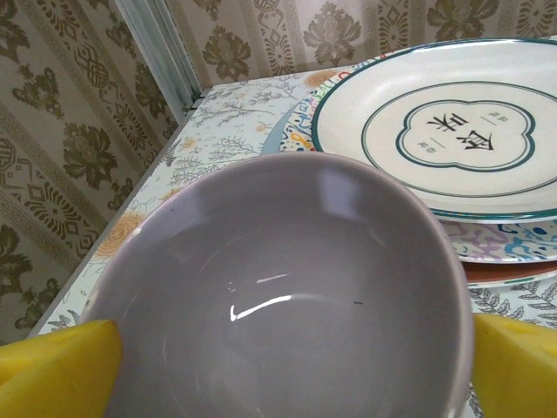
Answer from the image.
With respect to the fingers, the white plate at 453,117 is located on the right.
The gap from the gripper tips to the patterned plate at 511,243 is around 13 cm.
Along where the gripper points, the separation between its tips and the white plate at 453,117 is 17 cm.
